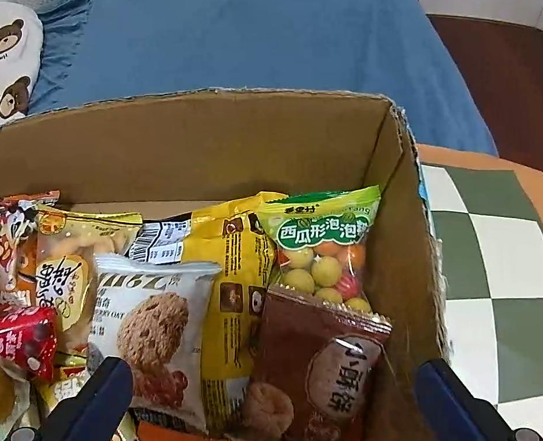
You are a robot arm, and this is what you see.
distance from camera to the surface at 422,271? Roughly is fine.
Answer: 14 cm
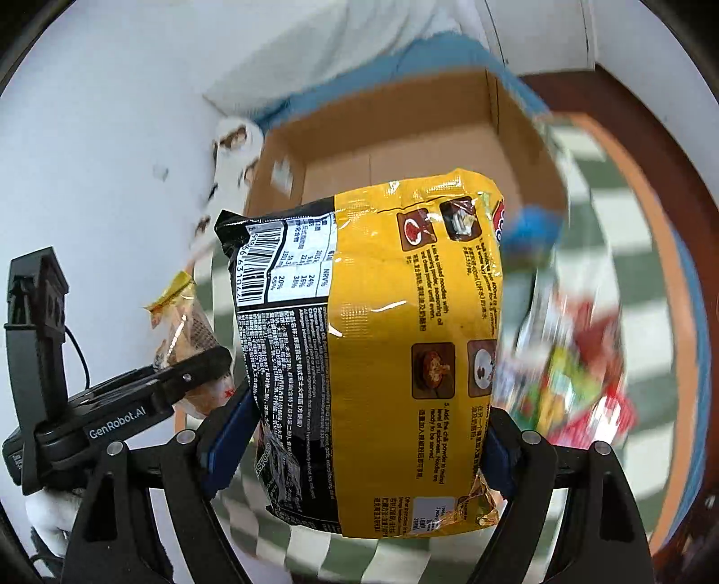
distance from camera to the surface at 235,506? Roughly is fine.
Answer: 35 cm
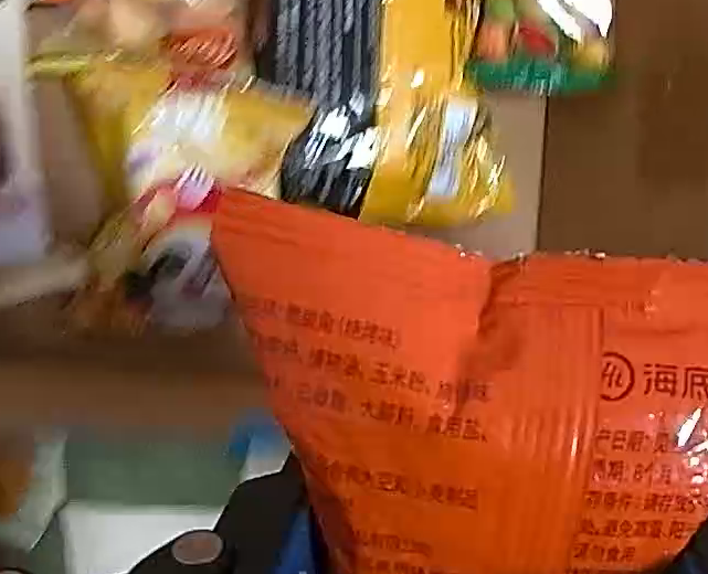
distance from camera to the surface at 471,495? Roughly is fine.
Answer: 8 cm
